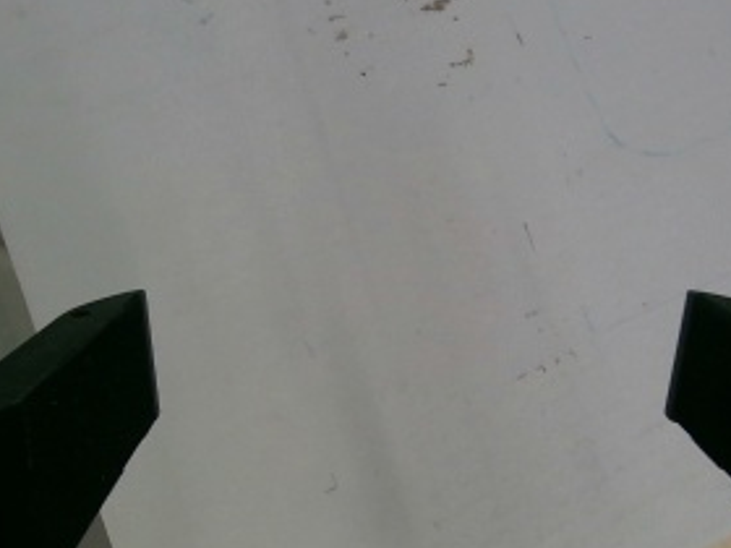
<question>How far is the surface at (137,468) from where the picture was taken?</question>
<answer>25.1 centimetres.</answer>
<question>What is the distance between the camera and the surface at (319,37)?</question>
<answer>28.8 centimetres.</answer>
<question>distance the surface at (455,189) and the surface at (233,126)</question>
<answer>11.4 centimetres.</answer>
<question>Please report the distance between the lens and the surface at (231,455).</question>
<answer>25.7 centimetres.</answer>
